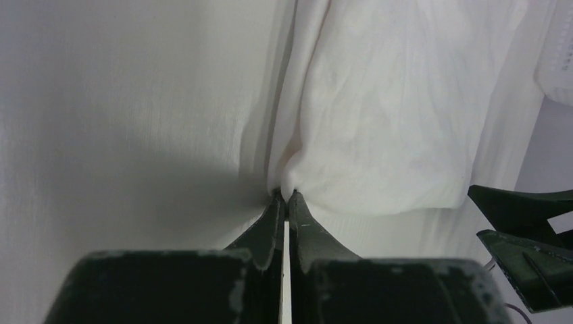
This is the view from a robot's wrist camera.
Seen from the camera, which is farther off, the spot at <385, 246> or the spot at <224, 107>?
spot at <385, 246>
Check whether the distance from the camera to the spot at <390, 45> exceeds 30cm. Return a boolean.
False
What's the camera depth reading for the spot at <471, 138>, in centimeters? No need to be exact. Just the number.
31
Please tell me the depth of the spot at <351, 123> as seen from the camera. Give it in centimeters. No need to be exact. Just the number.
16
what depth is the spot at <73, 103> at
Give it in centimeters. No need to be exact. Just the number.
9
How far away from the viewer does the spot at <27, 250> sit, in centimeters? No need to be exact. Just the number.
9
